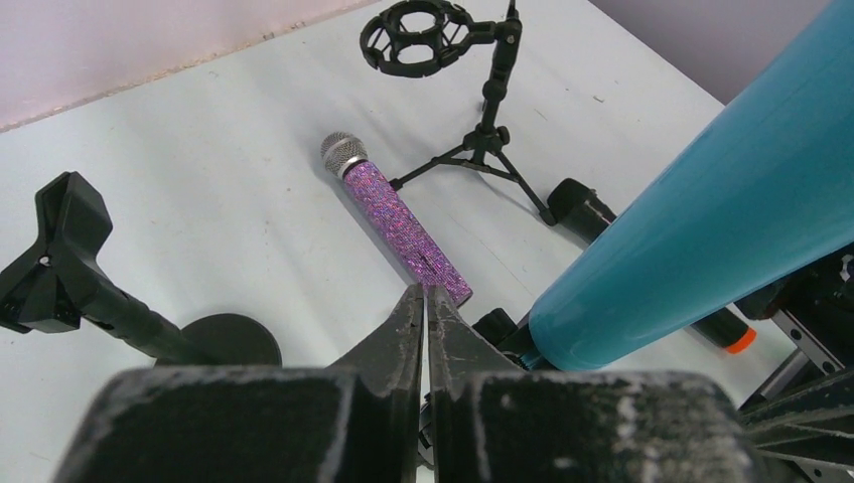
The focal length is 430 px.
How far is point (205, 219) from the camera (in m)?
0.47
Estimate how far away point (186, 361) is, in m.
0.33
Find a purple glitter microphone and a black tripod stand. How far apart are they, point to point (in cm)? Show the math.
Purple glitter microphone: at (387, 211), depth ≈ 44.6 cm
Black tripod stand: at (487, 140), depth ≈ 46.5 cm
Difference across the image ≈ 13.2 cm
Depth difference = 46.5 - 44.6 = 1.9 cm
Total distance = √(difference across the image² + depth difference²) = √(13.2² + 1.9²) = 13.3 cm
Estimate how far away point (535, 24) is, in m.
0.67
